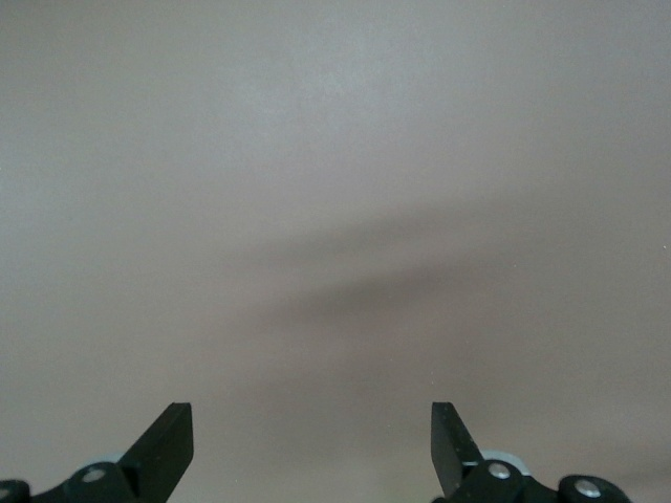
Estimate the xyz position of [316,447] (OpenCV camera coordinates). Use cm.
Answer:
(-3.3, 28.3, 59.7)

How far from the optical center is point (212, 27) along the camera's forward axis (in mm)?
460

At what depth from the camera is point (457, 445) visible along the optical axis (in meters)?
0.118

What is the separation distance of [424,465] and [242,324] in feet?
1.124

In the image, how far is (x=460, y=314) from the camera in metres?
0.542

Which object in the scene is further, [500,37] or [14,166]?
[14,166]

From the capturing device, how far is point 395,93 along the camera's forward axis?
47.5 cm

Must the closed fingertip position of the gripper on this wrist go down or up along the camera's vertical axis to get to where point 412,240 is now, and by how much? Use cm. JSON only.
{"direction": "up", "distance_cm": 8.2}

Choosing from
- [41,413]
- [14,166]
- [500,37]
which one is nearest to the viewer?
[500,37]

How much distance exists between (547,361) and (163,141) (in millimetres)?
580

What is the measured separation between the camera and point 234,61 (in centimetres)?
46.9

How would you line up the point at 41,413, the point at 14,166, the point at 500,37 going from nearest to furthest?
1. the point at 500,37
2. the point at 14,166
3. the point at 41,413

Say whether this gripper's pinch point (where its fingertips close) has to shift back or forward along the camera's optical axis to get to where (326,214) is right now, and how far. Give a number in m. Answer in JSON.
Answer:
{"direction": "forward", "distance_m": 0.347}

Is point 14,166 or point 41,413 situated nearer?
point 14,166

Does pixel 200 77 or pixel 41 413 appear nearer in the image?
pixel 200 77

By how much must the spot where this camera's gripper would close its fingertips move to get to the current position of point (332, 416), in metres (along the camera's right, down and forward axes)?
(0.002, 0.169, 0.419)

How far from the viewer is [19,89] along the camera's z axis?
47.9cm

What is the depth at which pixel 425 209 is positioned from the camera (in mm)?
508

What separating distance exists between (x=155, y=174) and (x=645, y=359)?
69.6cm

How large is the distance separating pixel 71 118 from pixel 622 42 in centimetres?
65.0

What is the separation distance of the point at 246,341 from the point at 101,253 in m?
0.223

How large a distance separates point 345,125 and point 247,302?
0.852 feet

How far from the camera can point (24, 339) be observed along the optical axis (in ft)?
1.835

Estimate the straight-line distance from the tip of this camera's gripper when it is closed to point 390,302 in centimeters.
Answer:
38.3

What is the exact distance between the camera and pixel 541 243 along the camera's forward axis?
1.695ft

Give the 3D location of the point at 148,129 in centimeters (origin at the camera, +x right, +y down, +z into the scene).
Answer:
(-23.1, -15.3, 48.9)

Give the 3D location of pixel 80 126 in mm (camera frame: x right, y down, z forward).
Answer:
(-314, -158, 489)
